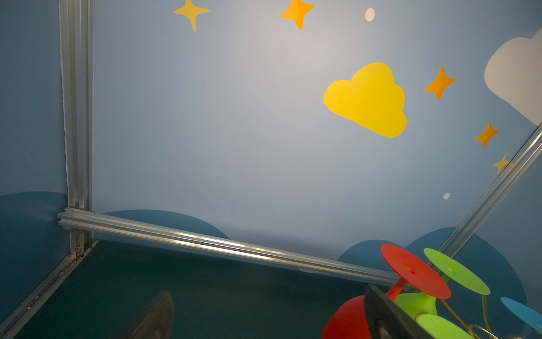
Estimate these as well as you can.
How far back from the lens is the point at [417, 284]? In cm, please. Digits only.
Answer: 20.2
Depth check: is the point at [149, 152] in front of the point at [166, 42] from the camera's point of view? True or false?
Answer: false
Please tell me whether the point at [348, 252] or the point at [98, 243] is farther from the camera.
Answer: point at [348, 252]
Compute the depth of the point at [484, 232] in camera coordinates. In cm, please. Digits only.
Answer: 65.5
Range to the point at [355, 253]? In cm, please. Digits only.
Answer: 68.1
What's the straight distance from the point at [355, 253] over to the point at [166, 42]? In cm, please. Digits only.
Answer: 76.3
